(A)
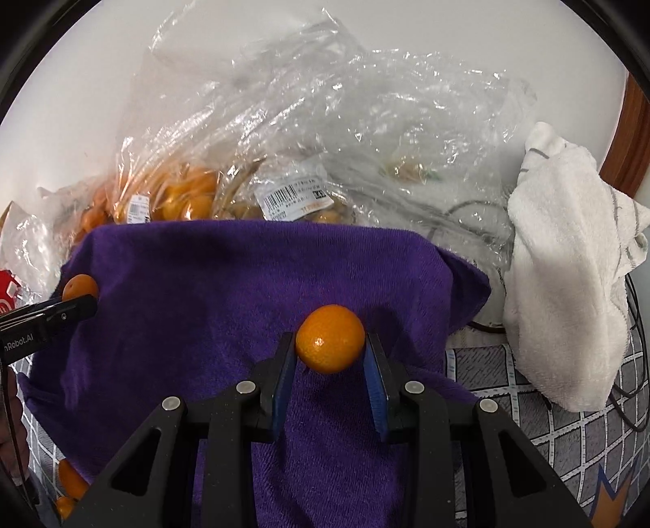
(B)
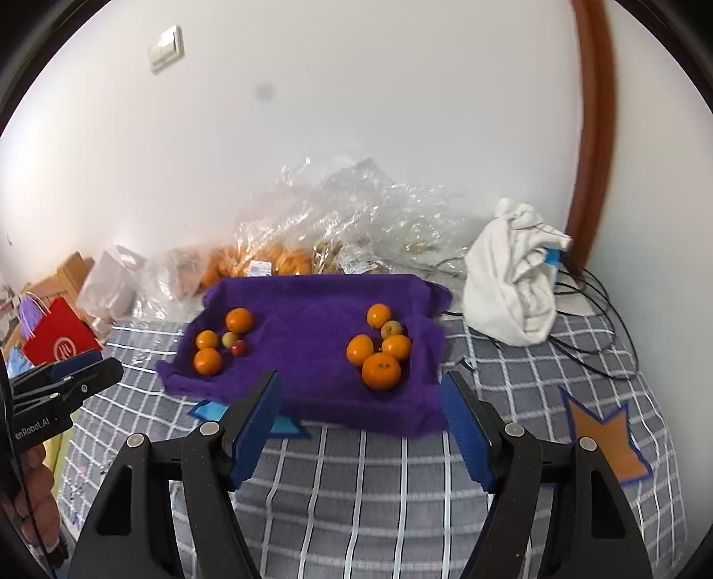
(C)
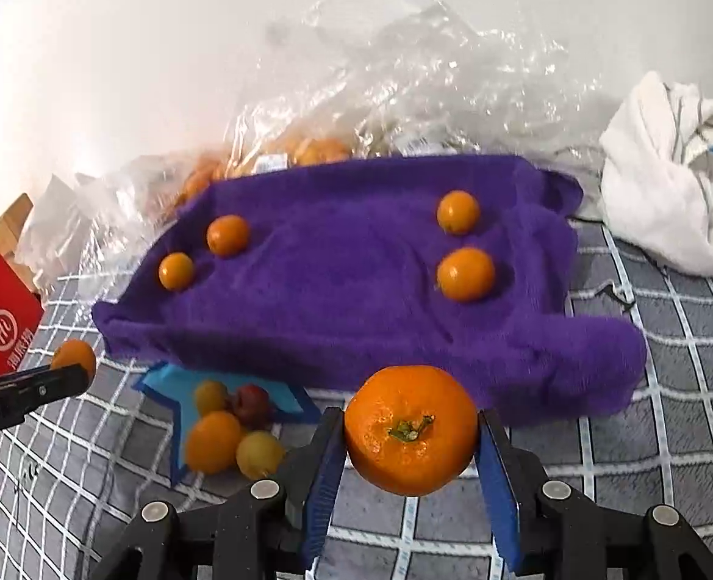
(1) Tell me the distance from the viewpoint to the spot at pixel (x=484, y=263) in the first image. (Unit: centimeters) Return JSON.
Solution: {"estimate_cm": 17}
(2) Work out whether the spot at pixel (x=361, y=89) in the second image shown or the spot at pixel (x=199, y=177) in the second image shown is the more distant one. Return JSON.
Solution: {"estimate": "spot at pixel (x=199, y=177) in the second image shown"}
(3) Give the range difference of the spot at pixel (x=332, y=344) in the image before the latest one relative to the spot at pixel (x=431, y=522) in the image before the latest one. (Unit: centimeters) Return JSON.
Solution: {"estimate_cm": 17}
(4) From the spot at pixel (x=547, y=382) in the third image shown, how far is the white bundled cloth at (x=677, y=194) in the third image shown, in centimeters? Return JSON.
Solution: {"estimate_cm": 16}
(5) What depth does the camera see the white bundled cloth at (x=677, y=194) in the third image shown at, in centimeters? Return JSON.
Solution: {"estimate_cm": 17}
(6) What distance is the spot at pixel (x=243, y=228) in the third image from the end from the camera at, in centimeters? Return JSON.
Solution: {"estimate_cm": 16}
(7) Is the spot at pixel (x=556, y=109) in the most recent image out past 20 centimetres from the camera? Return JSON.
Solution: {"estimate": true}
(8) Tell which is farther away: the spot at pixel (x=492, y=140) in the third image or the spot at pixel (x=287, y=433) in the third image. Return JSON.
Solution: {"estimate": "spot at pixel (x=492, y=140) in the third image"}
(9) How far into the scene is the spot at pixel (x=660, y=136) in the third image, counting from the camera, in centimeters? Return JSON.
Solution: {"estimate_cm": 19}
